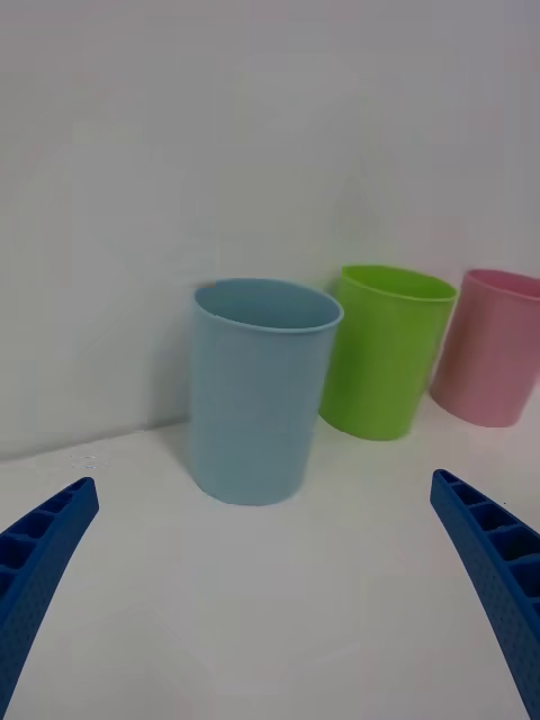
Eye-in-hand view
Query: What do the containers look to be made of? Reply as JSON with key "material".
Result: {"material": "plastic"}
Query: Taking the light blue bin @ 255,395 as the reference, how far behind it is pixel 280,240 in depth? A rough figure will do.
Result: 6 inches.
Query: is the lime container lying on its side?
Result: No, the lime container is standing upright.
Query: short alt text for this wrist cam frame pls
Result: Three colored cups by a wall
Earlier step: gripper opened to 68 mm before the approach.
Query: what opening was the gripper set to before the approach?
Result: The gripper was opened to 68 mm.
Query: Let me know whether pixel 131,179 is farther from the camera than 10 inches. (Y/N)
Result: Y.
